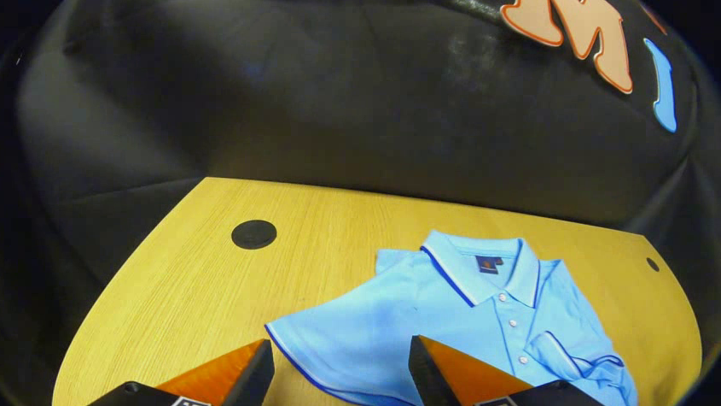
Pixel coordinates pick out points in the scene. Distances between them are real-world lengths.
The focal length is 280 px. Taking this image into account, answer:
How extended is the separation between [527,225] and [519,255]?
0.119 meters

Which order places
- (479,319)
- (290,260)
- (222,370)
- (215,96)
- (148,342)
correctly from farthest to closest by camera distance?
(215,96) > (290,260) > (479,319) > (148,342) > (222,370)

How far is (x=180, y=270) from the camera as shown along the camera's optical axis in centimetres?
21.6

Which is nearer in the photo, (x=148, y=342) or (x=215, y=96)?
(x=148, y=342)

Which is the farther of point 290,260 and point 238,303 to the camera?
point 290,260

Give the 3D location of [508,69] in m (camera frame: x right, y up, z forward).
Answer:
(0.199, 0.208, 0.286)

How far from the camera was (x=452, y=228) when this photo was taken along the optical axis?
1.129ft

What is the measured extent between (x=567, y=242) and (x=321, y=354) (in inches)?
16.77

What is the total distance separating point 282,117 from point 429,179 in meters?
0.222

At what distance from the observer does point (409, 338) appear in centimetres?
19.0

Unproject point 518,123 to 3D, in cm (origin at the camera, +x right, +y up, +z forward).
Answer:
(22.3, 13.3, 32.7)

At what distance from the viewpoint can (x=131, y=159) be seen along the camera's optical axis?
1.015ft

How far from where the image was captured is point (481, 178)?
0.376m

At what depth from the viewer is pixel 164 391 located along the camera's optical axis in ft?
0.182

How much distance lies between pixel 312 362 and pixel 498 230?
1.056 feet

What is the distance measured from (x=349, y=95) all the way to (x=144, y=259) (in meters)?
0.318

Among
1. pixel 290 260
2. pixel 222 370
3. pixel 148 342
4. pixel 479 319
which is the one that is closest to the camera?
pixel 222 370

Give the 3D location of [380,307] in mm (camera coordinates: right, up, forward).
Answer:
(18, -98, 212)

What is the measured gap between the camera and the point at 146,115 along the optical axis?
0.288m

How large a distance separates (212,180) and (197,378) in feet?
1.144

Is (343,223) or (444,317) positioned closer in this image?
(444,317)

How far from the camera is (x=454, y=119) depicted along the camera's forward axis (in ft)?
1.084

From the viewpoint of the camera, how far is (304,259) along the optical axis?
260mm
